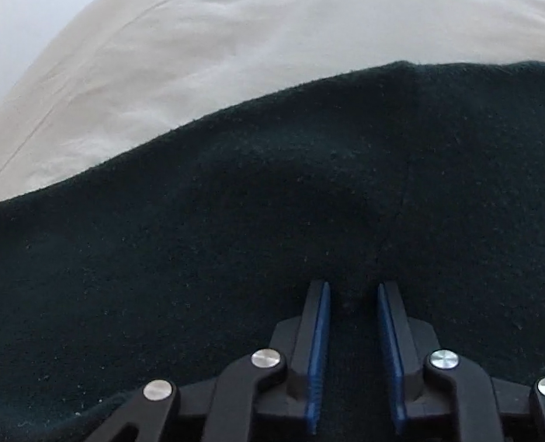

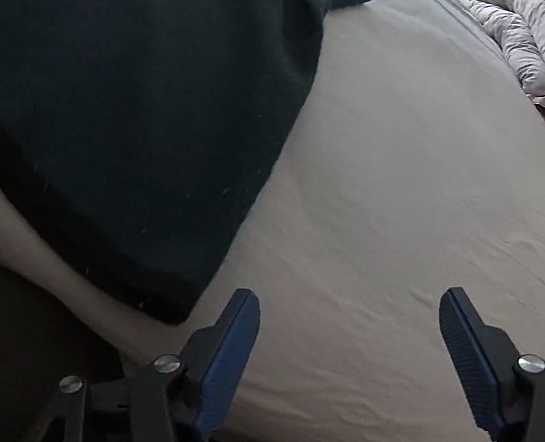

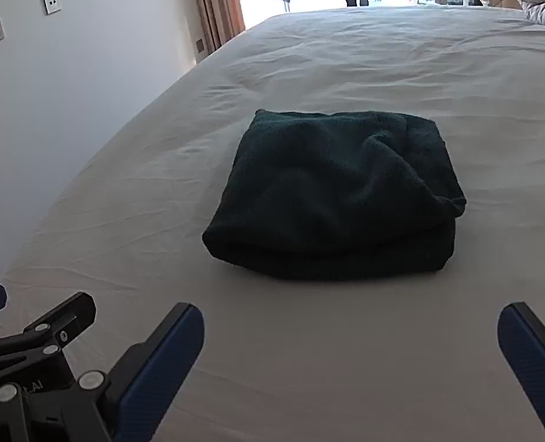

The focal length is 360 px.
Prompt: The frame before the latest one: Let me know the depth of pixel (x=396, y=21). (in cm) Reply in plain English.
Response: Maybe 44.3 cm.

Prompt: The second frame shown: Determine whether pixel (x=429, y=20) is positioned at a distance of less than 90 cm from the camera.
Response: Yes.

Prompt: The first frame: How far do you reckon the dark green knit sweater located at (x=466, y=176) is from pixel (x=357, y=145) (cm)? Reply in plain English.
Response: Roughly 4.0 cm in a straight line.

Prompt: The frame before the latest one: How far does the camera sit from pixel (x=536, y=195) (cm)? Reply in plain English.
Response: Roughly 38.6 cm from the viewpoint.

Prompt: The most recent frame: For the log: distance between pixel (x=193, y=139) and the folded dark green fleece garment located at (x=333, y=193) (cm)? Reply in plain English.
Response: About 30.5 cm apart.

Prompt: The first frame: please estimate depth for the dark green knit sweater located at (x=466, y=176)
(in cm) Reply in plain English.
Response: The dark green knit sweater located at (x=466, y=176) sits about 10.7 cm away.

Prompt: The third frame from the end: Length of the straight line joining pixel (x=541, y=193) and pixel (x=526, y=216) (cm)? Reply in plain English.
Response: Around 1.1 cm, point to point.

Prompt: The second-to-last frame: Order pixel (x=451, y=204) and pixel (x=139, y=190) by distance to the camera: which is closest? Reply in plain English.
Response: The nearer one is pixel (x=139, y=190).

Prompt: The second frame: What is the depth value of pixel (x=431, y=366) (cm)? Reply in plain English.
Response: About 17.6 cm.

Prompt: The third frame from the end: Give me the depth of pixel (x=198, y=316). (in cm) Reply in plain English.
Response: I'd say 11.4 cm.

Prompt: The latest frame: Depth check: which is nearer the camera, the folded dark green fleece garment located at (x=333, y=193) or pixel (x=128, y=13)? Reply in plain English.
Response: That would be the folded dark green fleece garment located at (x=333, y=193).

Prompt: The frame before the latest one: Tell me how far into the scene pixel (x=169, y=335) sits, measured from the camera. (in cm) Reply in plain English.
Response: Maybe 13.3 cm.

